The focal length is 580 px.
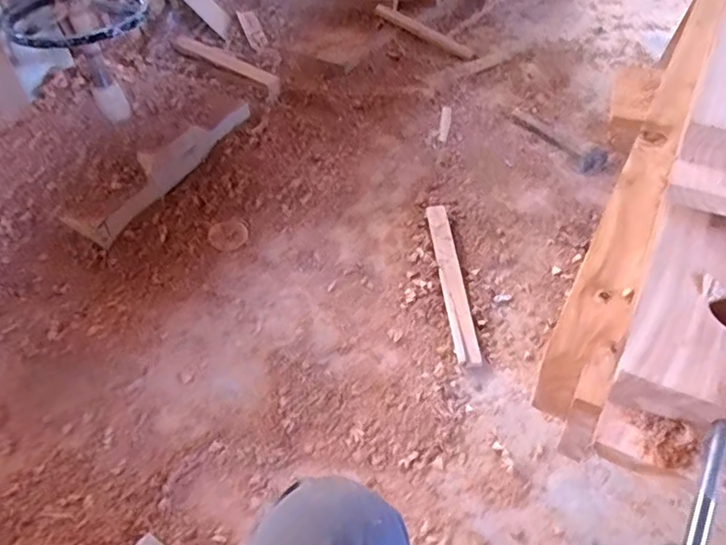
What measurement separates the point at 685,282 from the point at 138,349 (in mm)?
1079

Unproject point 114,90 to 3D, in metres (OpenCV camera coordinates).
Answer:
(-0.646, -0.474, 1.515)

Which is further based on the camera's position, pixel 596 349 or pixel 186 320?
pixel 186 320

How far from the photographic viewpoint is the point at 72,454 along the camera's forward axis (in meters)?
1.032

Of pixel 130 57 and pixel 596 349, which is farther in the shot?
pixel 130 57

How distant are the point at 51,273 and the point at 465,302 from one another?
93.7cm

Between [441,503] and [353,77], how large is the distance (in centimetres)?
139.1

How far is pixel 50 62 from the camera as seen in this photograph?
4.913 ft

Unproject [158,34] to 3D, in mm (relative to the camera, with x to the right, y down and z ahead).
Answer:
(-718, -834, 2041)

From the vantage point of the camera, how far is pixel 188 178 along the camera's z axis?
60.53 inches

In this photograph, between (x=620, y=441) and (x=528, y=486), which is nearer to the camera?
(x=620, y=441)

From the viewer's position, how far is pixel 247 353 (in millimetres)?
1167

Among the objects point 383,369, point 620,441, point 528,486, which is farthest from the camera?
point 383,369

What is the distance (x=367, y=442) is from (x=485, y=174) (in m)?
0.819

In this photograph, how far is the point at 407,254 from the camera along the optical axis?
52.17 inches

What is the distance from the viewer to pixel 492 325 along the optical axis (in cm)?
116.7

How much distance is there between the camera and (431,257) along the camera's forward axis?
129.9cm

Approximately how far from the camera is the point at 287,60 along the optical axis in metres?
2.006

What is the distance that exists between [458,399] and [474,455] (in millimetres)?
111

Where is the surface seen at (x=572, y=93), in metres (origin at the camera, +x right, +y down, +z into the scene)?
(0.659, -0.562, 1.829)

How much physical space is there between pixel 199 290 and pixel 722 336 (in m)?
1.112

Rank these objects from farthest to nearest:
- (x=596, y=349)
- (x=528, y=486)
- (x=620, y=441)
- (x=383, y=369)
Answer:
(x=383, y=369), (x=528, y=486), (x=596, y=349), (x=620, y=441)

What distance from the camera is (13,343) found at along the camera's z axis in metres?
1.240
